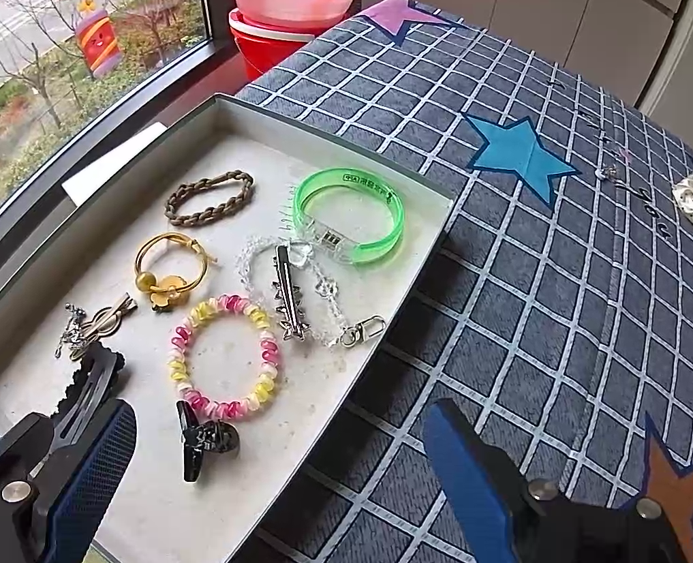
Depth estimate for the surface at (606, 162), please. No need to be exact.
The camera is 388mm from the surface at (606, 162).

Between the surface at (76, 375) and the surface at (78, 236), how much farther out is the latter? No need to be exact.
by 39mm

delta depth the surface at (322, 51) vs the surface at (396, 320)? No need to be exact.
Around 161mm, I think.

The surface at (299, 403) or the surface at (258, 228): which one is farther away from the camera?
The surface at (258, 228), by depth.

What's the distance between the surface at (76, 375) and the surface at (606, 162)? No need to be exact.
Close to 521mm.

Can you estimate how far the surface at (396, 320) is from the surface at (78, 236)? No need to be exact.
Straight line: 220mm.

